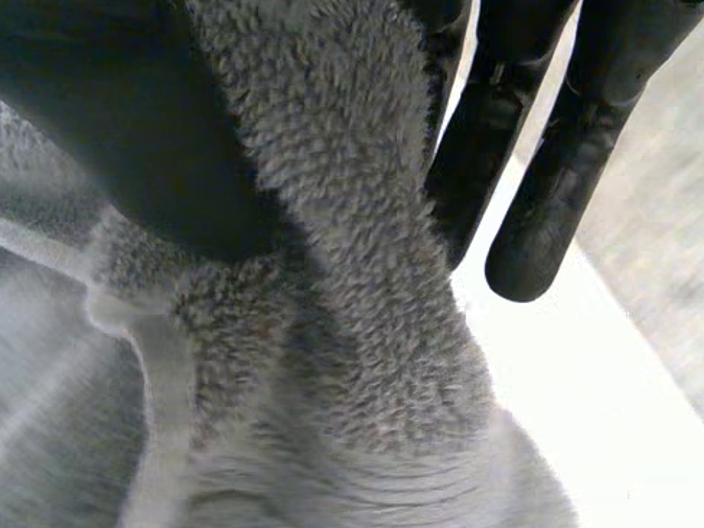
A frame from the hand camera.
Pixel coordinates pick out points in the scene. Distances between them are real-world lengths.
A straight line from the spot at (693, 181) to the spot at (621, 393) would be 0.23 m long.
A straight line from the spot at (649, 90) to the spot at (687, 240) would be 0.16 m long.
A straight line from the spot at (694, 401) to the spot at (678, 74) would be 0.34 m long.
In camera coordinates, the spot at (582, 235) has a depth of 0.67 m.
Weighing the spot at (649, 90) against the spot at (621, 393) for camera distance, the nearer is the spot at (621, 393).
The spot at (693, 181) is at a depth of 0.58 m.
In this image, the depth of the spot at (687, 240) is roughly 0.59 m.
